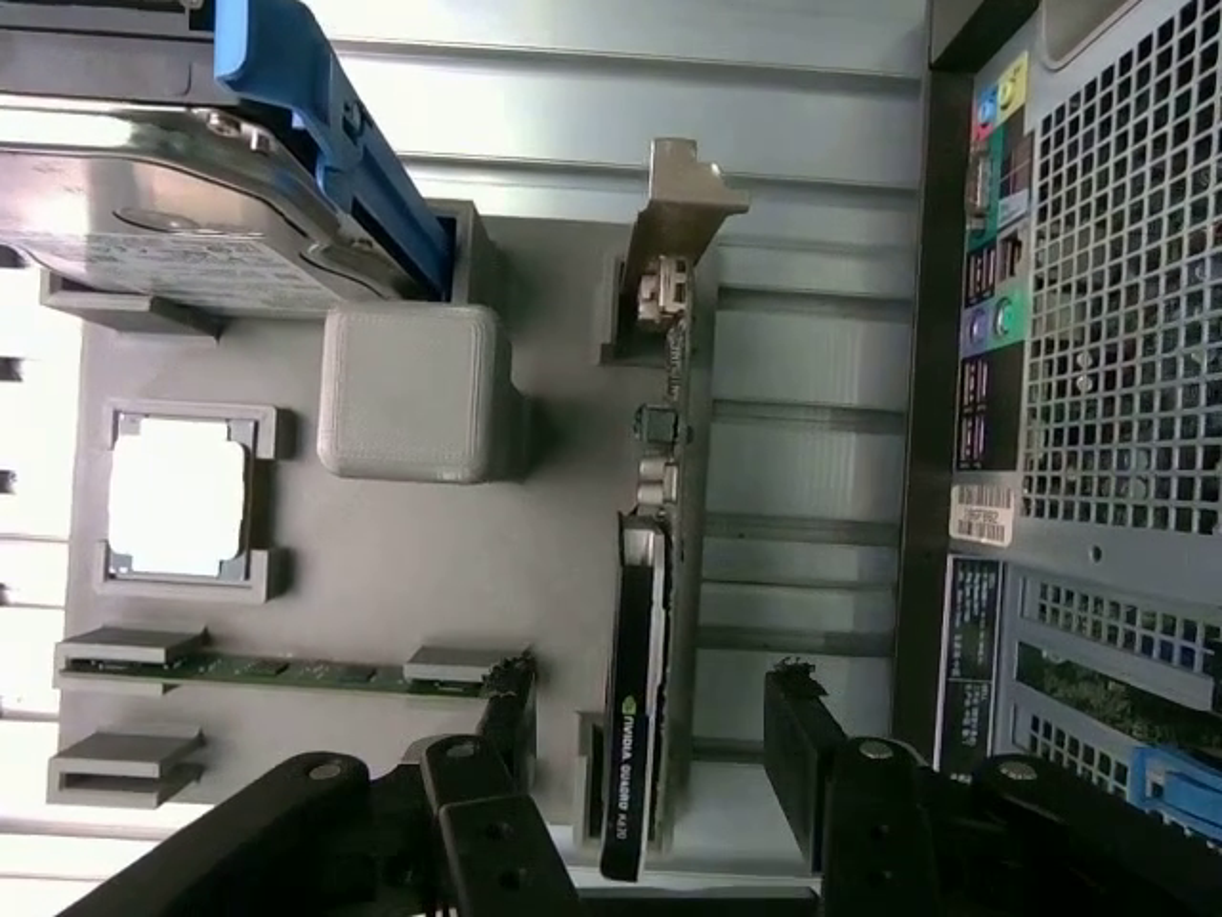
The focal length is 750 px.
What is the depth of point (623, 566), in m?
0.186
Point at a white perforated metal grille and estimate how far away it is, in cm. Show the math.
Pixel: (1121, 449)
Edge pixels: (1122, 56), (1122, 526)
Apparent size = 526 - 56 = 470 px
Real size: about 11.2 cm
Depth = focal length * real size / apparent size = 750 * 11.2 / 470 = 17.9 cm
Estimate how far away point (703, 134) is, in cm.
26.6
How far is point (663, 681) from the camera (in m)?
0.185
